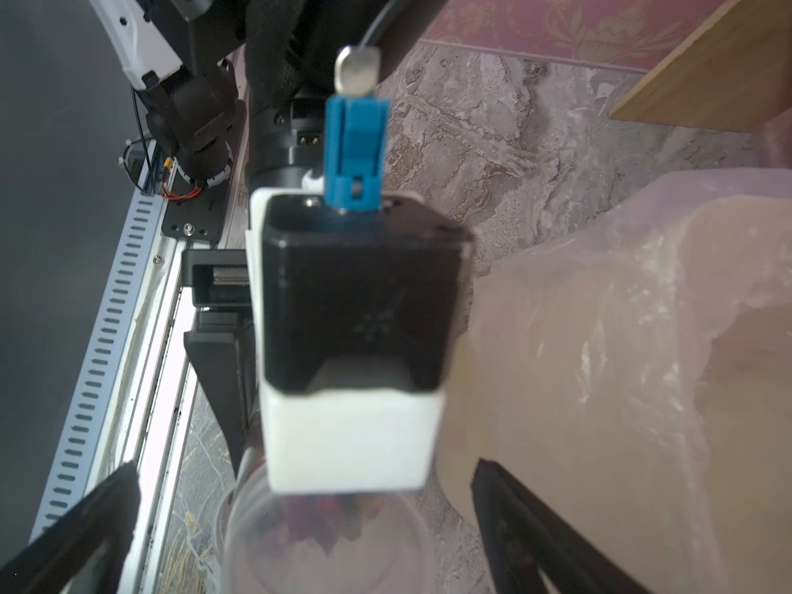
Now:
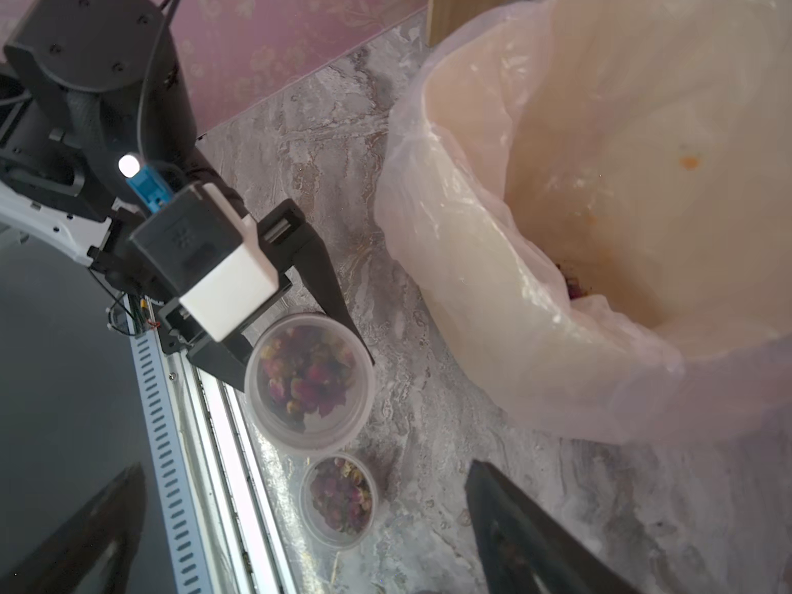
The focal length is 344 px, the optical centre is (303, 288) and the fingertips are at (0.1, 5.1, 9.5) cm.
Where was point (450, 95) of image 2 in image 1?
[707, 245]
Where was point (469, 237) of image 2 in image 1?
[634, 452]
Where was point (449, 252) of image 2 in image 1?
[579, 427]
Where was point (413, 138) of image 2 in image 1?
[630, 264]
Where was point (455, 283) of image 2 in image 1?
[552, 456]
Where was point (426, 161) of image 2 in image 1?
[640, 316]
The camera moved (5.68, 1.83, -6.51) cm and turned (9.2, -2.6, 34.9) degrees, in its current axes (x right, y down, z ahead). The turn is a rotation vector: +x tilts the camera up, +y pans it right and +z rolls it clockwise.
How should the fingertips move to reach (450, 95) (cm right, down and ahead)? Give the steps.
Match in image 1: (707, 245)
Lens distortion: small
Corrected for the turn = (707, 245) rotated by (-9.2, 2.6, -34.9) degrees = (636, 72)
Parallax in x = 636 - 450 = 186 px
Pixels from centre = 636 - 303 = 333 px
Depth = (focal length * move right - pixels from centre * move ahead) / parallax = (344 * 5.68 - 333 * (-6.51)) / 186 = (1953.92 - (-2167.83)) / 186 = 4121.75 / 186 = 22.2 cm
Right of the camera ≈ 9.5 cm
Down from the camera ≈ -11.6 cm
Offset = (right, down, depth) - fingertips = (9.5, -11.6, 22.2) - (0.1, 5.1, 9.5) = (9.4, -16.7, 12.7) cm
Between the fingers? no
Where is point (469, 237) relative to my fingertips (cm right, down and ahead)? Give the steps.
Match in image 1: (634, 452)
Lens distortion: small
Corrected for the turn = (634, 452) rotated by (-9.2, 2.6, -34.9) degrees = (735, 277)
Parallax in x = 735 - 469 = 266 px
Pixels from centre = 735 - 303 = 432 px
Depth = (focal length * move right - pixels from centre * move ahead) / parallax = (344 * 5.68 - 432 * (-6.51)) / 266 = (1953.92 - (-2812.32)) / 266 = 4766.24 / 266 = 17.9 cm
Right of the camera ≈ 8.6 cm
Down from the camera ≈ -2.5 cm
Offset = (right, down, depth) - fingertips = (8.6, -2.5, 17.9) - (0.1, 5.1, 9.5) = (8.5, -7.6, 8.4) cm
Between the fingers? no
